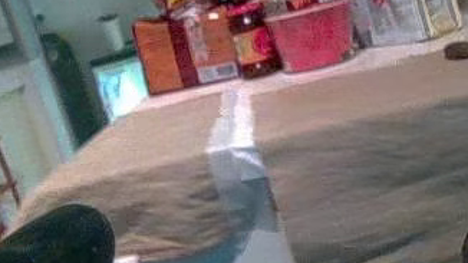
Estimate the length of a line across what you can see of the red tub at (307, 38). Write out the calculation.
Actual size ≈ 10.5 cm
Edges: (277, 47), (350, 27)
Apparent size = √((350 - 277)² + (47 - 27)²) = 76 px
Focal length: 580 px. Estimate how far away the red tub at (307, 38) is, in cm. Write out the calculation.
Depth = focal length · actual size / apparent size = 580 · 10.5 / 76 = 80.1 cm
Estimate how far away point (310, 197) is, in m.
0.524
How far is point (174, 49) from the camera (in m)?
0.926
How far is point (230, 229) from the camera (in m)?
0.547
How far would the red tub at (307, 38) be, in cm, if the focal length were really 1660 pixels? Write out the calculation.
Depth = focal length · actual size / apparent size = 1660 · 10.5 / 76 = 229.3 cm
